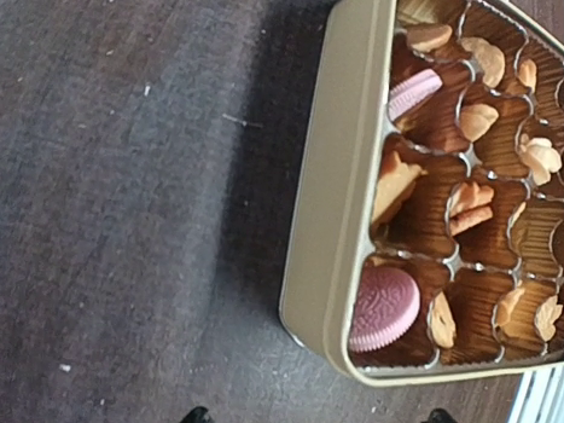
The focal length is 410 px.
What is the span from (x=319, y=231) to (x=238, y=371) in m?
0.075

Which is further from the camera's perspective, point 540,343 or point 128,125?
point 540,343

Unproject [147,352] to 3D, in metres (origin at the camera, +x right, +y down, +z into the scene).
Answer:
(-0.057, 0.059, 0.159)

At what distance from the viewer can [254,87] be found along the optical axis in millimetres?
177

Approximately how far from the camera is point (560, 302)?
206 millimetres

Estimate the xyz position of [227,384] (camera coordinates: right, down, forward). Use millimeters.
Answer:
(-25, 77, 171)

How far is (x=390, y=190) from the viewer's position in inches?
6.44

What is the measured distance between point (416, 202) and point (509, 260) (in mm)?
52

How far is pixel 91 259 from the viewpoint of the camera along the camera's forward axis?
0.152 meters

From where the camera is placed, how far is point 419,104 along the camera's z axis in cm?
16.2

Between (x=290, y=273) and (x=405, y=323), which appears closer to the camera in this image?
(x=405, y=323)

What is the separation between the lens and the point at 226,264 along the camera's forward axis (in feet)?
0.564

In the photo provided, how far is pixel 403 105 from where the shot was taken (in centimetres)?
15.1

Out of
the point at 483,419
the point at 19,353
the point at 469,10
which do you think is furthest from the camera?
the point at 483,419

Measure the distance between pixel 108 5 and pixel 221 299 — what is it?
0.138 metres

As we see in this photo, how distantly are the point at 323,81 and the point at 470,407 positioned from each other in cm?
22.0

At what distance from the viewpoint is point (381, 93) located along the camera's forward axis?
13.5 cm

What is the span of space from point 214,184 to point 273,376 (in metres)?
0.091

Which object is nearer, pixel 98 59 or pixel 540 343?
pixel 98 59

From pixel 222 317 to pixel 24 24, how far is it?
15.5 centimetres

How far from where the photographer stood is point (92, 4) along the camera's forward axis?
150 mm

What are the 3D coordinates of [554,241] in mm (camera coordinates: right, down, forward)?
(169, 18, 213)

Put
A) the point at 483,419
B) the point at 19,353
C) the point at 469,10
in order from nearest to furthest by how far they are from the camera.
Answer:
1. the point at 19,353
2. the point at 469,10
3. the point at 483,419
